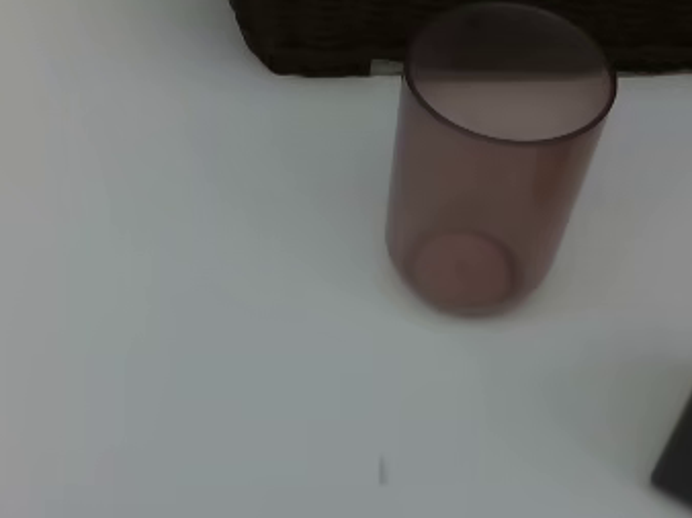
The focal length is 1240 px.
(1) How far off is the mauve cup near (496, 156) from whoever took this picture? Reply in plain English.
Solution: From the lens, the mauve cup near (496, 156) is about 38.6 cm away.
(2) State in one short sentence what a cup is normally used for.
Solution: It is normally used for holding drinks.
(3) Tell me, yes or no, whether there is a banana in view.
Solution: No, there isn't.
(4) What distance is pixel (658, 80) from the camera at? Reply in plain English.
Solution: The estimated depth of pixel (658, 80) from the camera is 55.2 cm.
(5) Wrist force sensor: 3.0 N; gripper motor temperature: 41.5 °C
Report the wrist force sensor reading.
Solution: 3.0 N
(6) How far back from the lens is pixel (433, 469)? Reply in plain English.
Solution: The picture puts pixel (433, 469) at a depth of 41.9 cm.
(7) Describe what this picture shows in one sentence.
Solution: A translucent pinkish-brown cup stands on a plain white surface, with a dark textured object behind it and part of another dark object at the right edge.
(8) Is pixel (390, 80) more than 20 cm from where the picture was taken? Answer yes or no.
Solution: yes
